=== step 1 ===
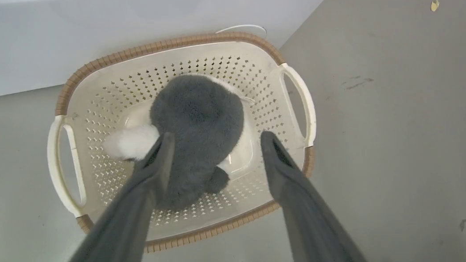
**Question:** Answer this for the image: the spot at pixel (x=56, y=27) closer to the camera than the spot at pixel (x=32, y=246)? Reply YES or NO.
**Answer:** YES

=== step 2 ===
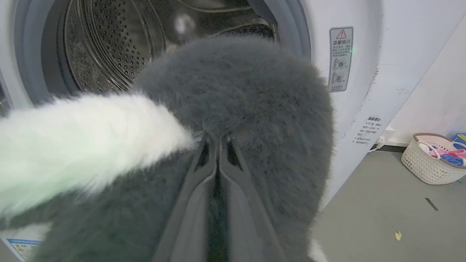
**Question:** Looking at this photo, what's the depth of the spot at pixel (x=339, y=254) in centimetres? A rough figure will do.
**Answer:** about 67cm

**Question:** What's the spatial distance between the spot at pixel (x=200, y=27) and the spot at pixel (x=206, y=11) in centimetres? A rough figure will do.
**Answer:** about 4cm

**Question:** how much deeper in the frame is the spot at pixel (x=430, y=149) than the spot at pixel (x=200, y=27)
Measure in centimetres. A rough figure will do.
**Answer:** about 48cm

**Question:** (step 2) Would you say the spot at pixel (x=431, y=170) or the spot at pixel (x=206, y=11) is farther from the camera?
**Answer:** the spot at pixel (x=431, y=170)

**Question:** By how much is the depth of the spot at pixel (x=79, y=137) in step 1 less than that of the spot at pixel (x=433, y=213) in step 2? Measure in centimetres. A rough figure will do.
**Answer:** 65cm

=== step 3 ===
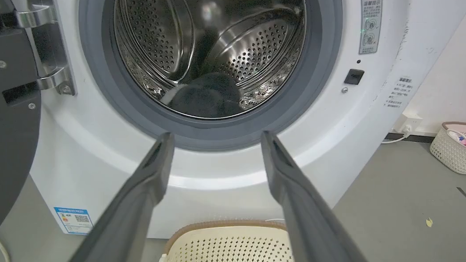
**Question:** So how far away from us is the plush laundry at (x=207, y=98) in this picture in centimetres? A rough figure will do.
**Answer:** about 49cm

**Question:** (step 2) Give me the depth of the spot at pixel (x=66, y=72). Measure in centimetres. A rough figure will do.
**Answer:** about 29cm

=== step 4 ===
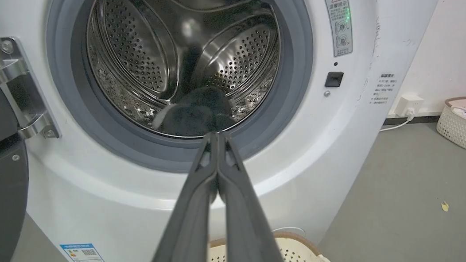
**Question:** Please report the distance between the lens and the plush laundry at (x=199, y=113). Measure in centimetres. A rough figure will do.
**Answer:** about 50cm

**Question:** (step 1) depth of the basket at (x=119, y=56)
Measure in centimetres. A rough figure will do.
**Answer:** about 25cm

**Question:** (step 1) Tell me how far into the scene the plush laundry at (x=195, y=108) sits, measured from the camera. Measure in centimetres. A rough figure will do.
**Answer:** about 30cm

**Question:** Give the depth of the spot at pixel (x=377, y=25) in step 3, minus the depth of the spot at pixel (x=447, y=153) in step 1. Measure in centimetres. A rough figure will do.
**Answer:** -24cm

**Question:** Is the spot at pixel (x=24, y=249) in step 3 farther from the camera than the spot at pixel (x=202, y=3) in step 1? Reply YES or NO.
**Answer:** YES

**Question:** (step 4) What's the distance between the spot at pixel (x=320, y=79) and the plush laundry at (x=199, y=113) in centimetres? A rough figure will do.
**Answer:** about 28cm

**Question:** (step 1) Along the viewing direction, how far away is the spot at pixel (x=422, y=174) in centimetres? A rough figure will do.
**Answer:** about 49cm

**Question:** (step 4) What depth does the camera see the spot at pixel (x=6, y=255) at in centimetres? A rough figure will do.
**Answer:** about 25cm

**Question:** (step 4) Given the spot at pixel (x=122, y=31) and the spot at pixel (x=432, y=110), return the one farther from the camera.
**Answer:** the spot at pixel (x=432, y=110)

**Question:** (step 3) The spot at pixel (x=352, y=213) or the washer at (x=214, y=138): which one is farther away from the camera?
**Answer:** the spot at pixel (x=352, y=213)

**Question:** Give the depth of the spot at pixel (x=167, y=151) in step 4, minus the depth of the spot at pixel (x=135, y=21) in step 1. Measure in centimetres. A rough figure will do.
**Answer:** 15cm

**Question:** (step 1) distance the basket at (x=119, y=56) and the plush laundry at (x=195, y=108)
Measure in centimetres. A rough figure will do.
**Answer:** about 12cm

